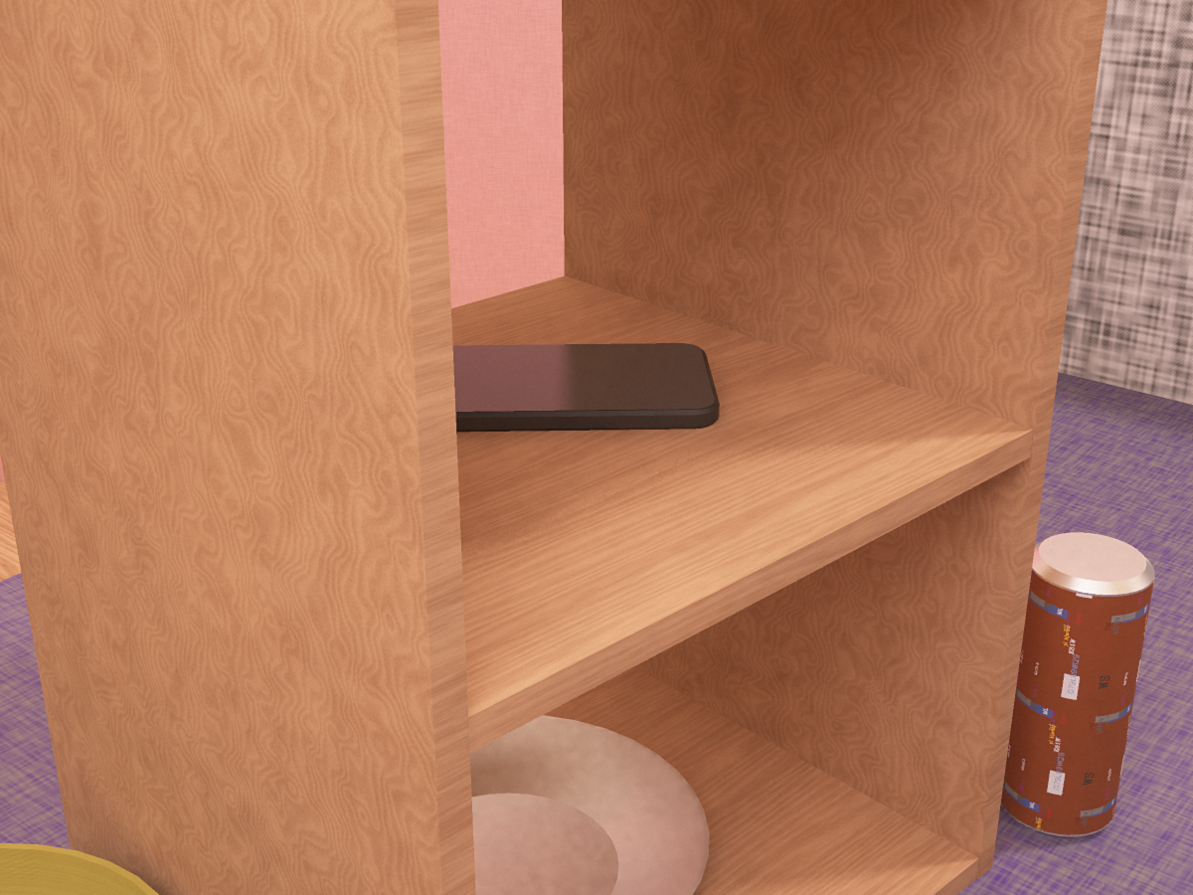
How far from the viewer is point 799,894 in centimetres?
64.2

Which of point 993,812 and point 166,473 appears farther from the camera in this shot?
point 993,812

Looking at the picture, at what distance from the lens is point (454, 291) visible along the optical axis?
2994mm

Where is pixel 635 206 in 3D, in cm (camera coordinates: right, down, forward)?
(1.8, -11.2, 70.4)

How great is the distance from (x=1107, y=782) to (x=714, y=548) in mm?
293

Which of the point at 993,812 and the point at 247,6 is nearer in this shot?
the point at 247,6

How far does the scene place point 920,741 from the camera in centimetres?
66.9

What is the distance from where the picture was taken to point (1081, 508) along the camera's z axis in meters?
1.001

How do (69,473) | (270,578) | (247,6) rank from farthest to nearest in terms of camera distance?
(69,473), (270,578), (247,6)

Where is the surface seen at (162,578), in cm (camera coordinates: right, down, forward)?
(-14.2, 4.3, 49.6)

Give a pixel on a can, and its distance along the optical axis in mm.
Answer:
[1076, 683], 656 mm

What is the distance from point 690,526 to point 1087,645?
235mm

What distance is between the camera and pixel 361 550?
15.60 inches

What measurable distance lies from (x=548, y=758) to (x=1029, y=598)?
0.231 metres

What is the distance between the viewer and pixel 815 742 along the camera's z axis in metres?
0.718

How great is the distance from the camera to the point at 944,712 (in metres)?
0.653

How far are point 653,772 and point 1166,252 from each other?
2.207ft

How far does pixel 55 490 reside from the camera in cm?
54.4
